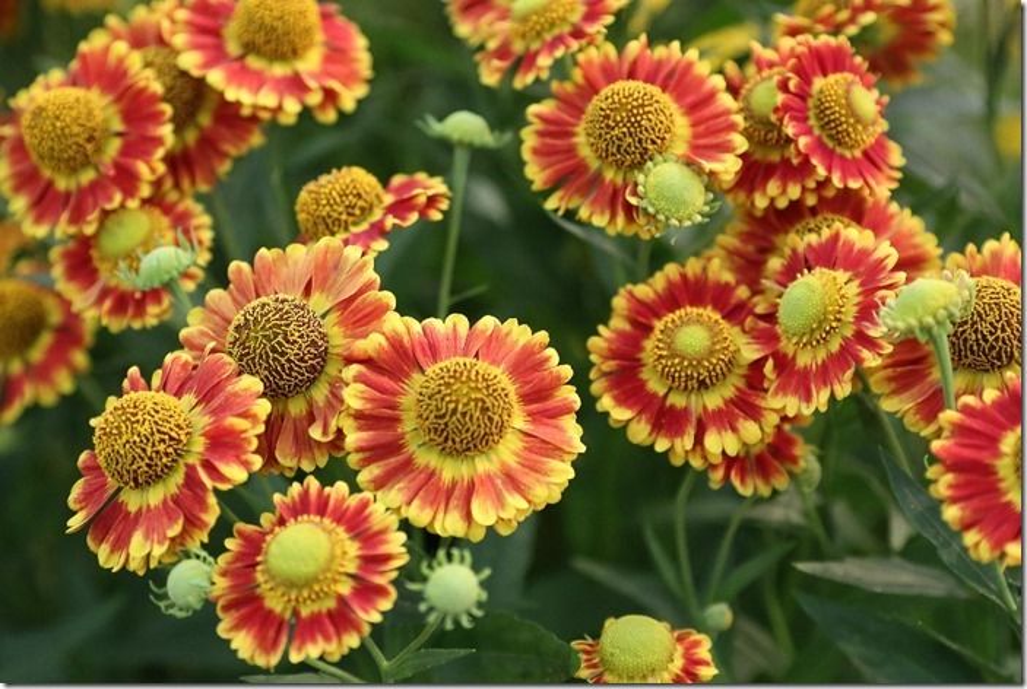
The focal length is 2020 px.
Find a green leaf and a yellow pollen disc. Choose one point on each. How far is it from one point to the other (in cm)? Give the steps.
Green leaf: at (887, 577), depth ≈ 43.1 cm
Yellow pollen disc: at (279, 343), depth ≈ 40.9 cm
Difference across the image ≈ 13.7 cm
Depth difference = 43.1 − 40.9 = 2.2 cm
Straight-line distance = √(difference across the image² + depth difference²) = √(13.7² + 2.2²) = 13.9 cm
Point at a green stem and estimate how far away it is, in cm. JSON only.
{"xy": [453, 226], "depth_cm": 45.5}
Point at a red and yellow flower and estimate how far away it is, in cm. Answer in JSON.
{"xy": [460, 422], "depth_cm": 40.0}
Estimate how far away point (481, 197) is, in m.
0.60
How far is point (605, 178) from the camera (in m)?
0.45
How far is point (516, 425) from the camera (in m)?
0.40
